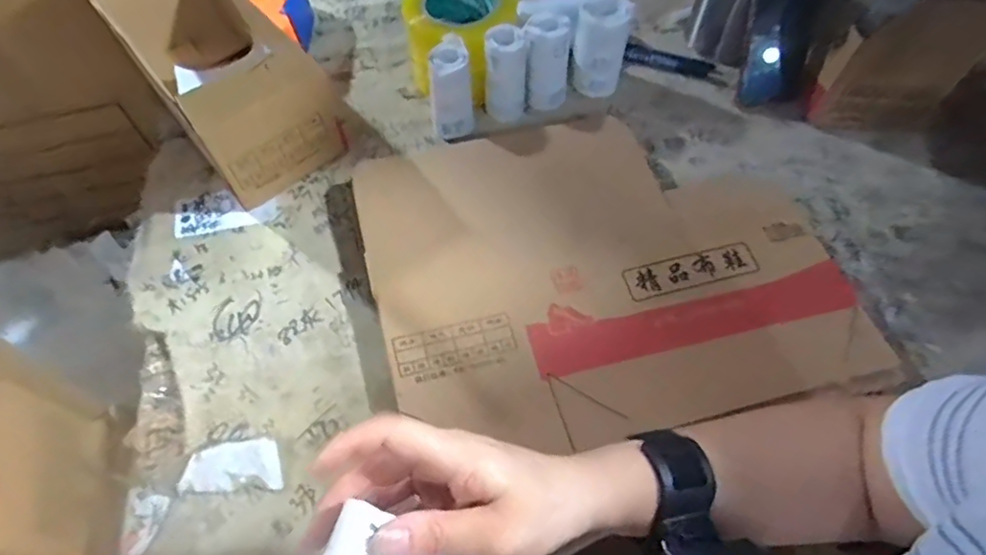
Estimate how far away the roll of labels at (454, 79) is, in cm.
62.3
